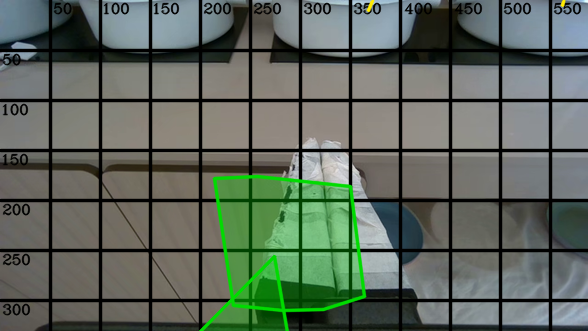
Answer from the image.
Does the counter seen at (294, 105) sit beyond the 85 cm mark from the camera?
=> nope
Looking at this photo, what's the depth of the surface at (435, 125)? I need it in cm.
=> 45.9
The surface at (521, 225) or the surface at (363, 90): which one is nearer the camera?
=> surface at (363, 90)
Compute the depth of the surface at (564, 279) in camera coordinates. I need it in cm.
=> 74.4
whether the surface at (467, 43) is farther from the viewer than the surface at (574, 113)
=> yep
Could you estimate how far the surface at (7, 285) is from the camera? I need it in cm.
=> 72.7
